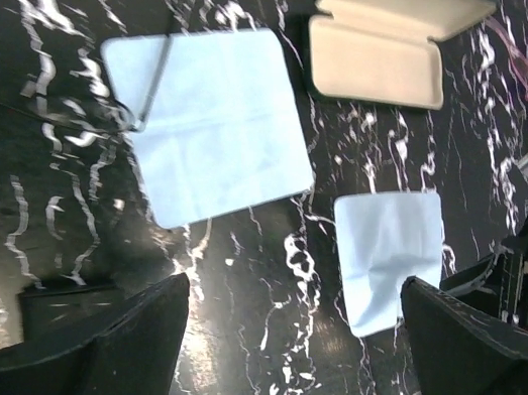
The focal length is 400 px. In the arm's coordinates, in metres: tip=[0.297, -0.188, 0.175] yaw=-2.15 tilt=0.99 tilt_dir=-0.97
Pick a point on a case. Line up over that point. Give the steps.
Case: pixel (373, 48)
Where the gripper would land: (184, 261)
Offset right in the picture: about 0.171 m
Offset up in the picture: about 0.201 m
Picture right, in the arm's axes = (cos(yaw), sin(yaw)) = (cos(-2.15), sin(-2.15)) = (-0.547, -0.837)
Picture up, in the arm's axes = (-sin(yaw), cos(yaw)) = (0.837, -0.547)
Move = offset right * picture right + offset up * picture up = 0.171 * (-0.547, -0.837) + 0.201 * (0.837, -0.547) = (0.075, -0.253) m
Target = tip + move = (0.297, -0.188) + (0.075, -0.253) = (0.372, -0.441) m
Distance to move = sqrt(0.075^2 + (-0.253)^2) = 0.264 m
Lined up already (within 0.02 m)? 0.264 >= 0.02, so no
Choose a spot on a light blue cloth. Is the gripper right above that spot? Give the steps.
Light blue cloth: pixel (389, 232)
Where the gripper would land: (184, 261)
Offset right in the picture: about 0.200 m
Offset up in the picture: about 0.027 m
Picture right, in the arm's axes = (cos(yaw), sin(yaw)) = (cos(-2.15), sin(-2.15)) = (-0.547, -0.837)
Picture up, in the arm's axes = (-sin(yaw), cos(yaw)) = (0.837, -0.547)
Move = offset right * picture right + offset up * picture up = 0.200 * (-0.547, -0.837) + 0.027 * (0.837, -0.547) = (-0.087, -0.182) m
Target = tip + move = (0.297, -0.188) + (-0.087, -0.182) = (0.210, -0.370) m
Distance to move = sqrt((-0.087)^2 + (-0.182)^2) = 0.202 m
Lined up (within 0.02 m)? 0.202 >= 0.02, so no
